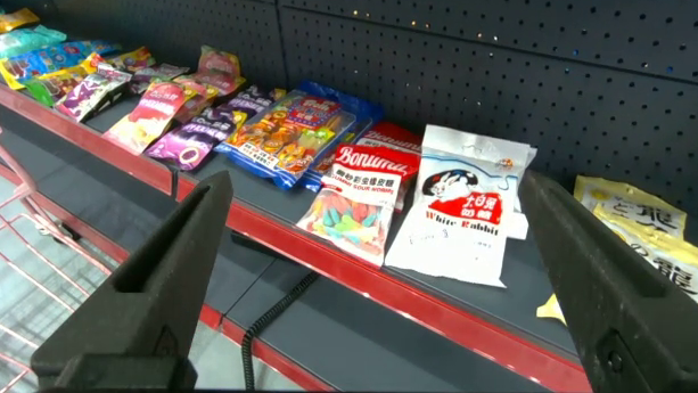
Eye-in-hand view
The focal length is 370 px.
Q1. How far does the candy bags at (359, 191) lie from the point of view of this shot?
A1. around 50 cm

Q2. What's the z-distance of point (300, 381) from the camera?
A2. around 78 cm

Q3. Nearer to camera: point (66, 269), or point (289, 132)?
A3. point (289, 132)

